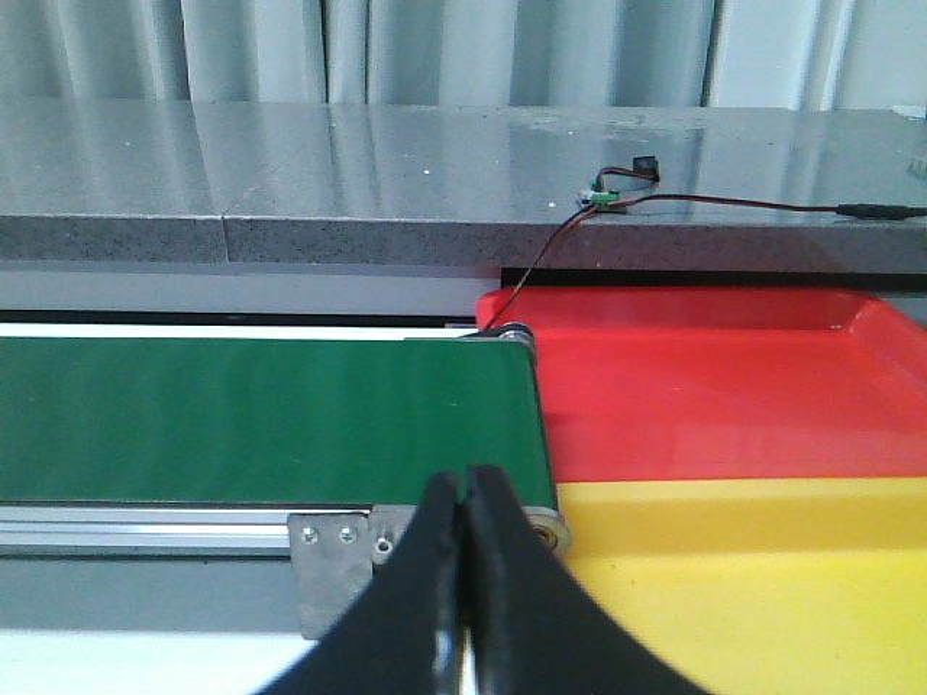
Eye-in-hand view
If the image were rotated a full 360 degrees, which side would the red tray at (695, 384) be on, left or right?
right
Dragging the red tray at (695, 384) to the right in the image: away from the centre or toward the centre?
away from the centre
